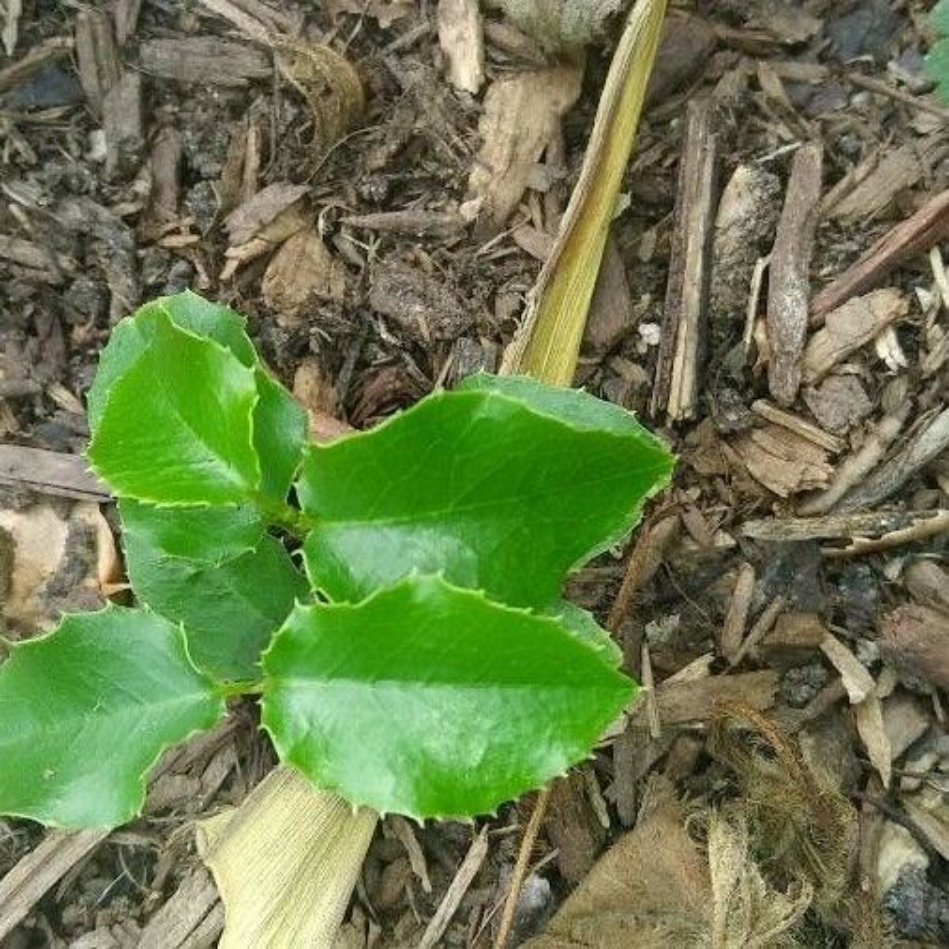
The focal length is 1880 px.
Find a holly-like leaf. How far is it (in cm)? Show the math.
Pixel: (477, 490)
Edges: (316, 524), (668, 456)
Apparent size = sqrt((668 - 316)^2 + (524 - 456)^2) = 359 px
True size ≈ 5.3 cm
Depth = focal length * true size / apparent size = 1880 * 5.3 / 359 = 27.8 cm
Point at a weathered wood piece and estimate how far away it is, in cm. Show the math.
Pixel: (689, 269)
Edges: (674, 419), (704, 100)
Apparent size = sqrt((704 - 674)^2 + (419 - 100)^2) = 320 px
True size ≈ 6.0 cm
Depth = focal length * true size / apparent size = 1880 * 6.0 / 320 = 35.2 cm
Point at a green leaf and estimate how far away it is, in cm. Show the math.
Pixel: (432, 700)
Edges: (263, 692), (623, 704)
Apparent size = sqrt((623 - 263)^2 + (704 - 692)^2) = 360 px
True size ≈ 5.1 cm
Depth = focal length * true size / apparent size = 1880 * 5.1 / 360 = 26.6 cm
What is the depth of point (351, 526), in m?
0.285
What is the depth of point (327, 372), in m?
0.357
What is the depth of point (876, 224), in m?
0.357
